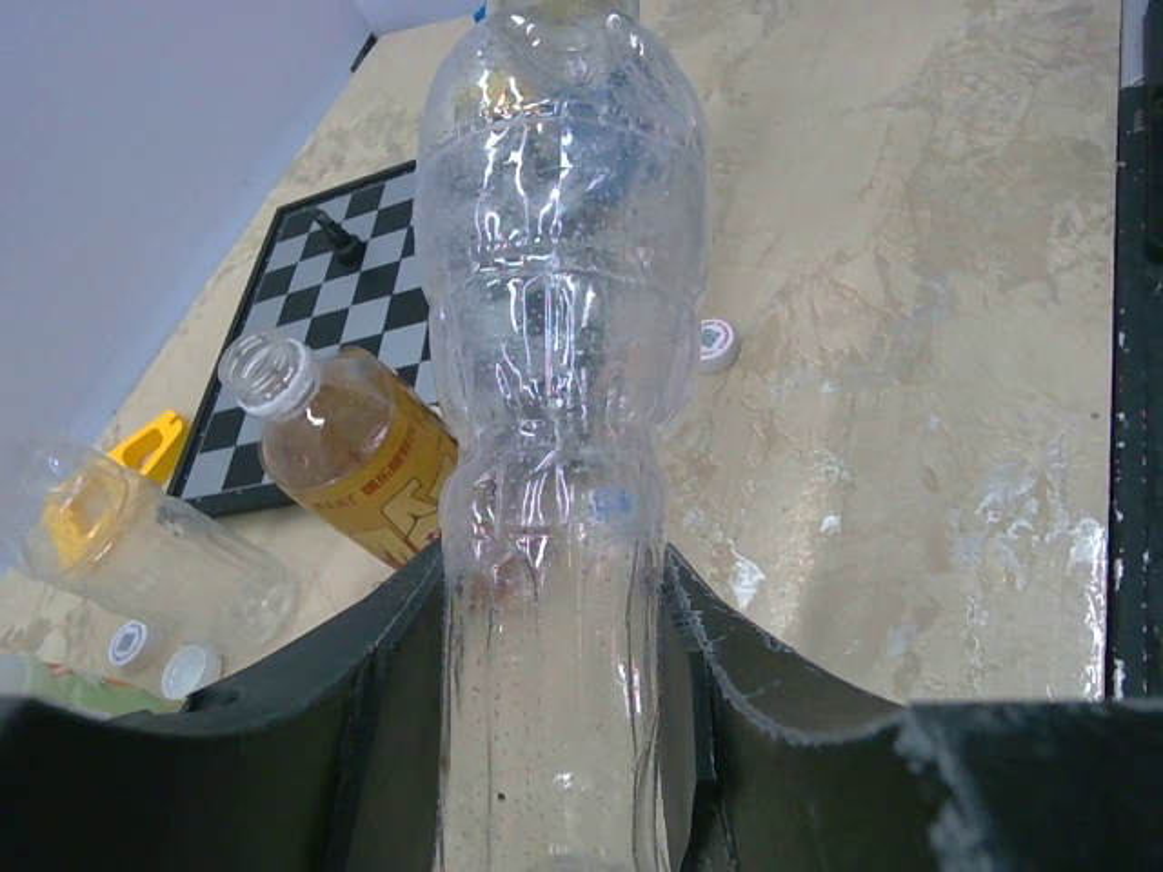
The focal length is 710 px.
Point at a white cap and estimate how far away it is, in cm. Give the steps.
Position in the image: (195, 663)
Edge pixels: (160, 685), (216, 654)
Span in pixels = √((216 - 160)² + (685 - 654)²) = 64 px
Real span ≈ 3.7 cm
Distance from the camera = focal length · real span / span in pixels = 710 · 3.7 / 64 = 41.0 cm
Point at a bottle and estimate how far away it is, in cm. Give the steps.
Position in the image: (353, 445)
Edge pixels: (287, 494), (393, 374)
Span in pixels = √((393 - 287)² + (494 - 374)²) = 160 px
Real span ≈ 6.0 cm
Distance from the camera = focal length · real span / span in pixels = 710 · 6.0 / 160 = 26.6 cm
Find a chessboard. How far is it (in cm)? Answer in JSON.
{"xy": [313, 295], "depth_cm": 54.4}
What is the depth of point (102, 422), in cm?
61.5
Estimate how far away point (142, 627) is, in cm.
44.0
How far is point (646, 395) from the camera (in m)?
0.112
